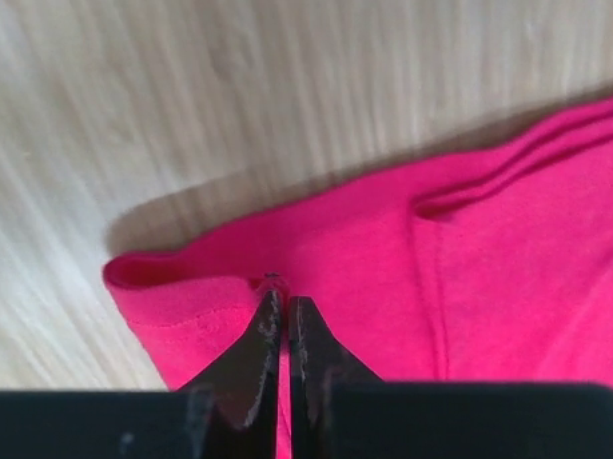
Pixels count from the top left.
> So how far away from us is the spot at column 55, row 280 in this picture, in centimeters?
16.7 centimeters
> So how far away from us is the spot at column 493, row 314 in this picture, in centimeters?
22.8 centimeters
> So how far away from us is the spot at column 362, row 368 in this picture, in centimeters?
9.4 centimeters
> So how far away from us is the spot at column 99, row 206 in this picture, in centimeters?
15.8 centimeters
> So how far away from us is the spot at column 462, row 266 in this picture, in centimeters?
20.5 centimeters
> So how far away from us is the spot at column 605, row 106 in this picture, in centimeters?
18.1 centimeters
